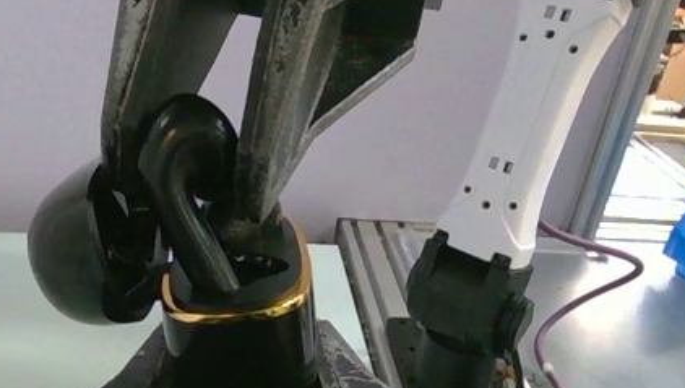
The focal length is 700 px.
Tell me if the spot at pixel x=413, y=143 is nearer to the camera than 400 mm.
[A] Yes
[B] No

B

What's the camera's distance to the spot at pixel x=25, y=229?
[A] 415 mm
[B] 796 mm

B

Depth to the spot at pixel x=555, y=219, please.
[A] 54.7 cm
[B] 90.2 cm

B

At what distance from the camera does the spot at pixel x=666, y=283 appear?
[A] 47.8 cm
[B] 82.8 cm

B

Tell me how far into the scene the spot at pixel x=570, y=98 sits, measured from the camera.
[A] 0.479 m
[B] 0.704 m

A

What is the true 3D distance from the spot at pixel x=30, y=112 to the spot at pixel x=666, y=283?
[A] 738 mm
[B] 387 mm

A

